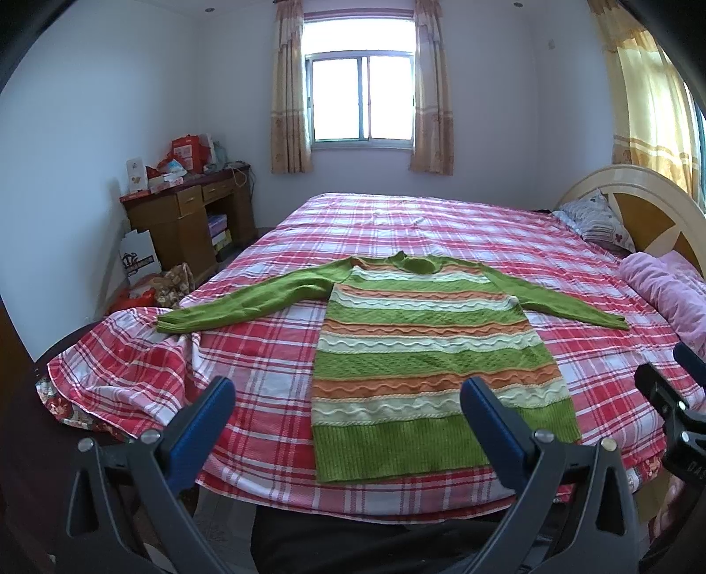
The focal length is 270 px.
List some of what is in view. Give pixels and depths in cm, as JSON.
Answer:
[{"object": "striped green sweater", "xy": [432, 354], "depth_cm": 39.8}]

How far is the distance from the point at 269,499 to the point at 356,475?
117 mm

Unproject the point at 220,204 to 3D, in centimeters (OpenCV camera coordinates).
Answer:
(-109.7, -85.5, 210.8)

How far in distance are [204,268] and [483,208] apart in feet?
6.365

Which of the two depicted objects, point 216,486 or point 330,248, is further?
point 330,248

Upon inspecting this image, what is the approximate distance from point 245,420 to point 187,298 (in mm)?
375

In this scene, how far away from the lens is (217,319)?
1.511ft

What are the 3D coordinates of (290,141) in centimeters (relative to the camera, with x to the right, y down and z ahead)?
(-48.4, -142.0, 206.2)

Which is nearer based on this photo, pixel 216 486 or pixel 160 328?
pixel 216 486

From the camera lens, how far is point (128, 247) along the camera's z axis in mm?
1439

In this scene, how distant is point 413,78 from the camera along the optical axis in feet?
5.617

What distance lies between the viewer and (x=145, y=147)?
4.773ft

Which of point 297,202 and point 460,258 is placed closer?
point 460,258

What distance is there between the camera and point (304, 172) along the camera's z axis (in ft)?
7.295

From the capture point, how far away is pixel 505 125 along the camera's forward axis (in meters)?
1.750

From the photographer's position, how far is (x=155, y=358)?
1.199 feet

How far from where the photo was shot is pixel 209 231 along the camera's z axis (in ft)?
6.181

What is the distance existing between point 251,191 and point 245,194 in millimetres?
117
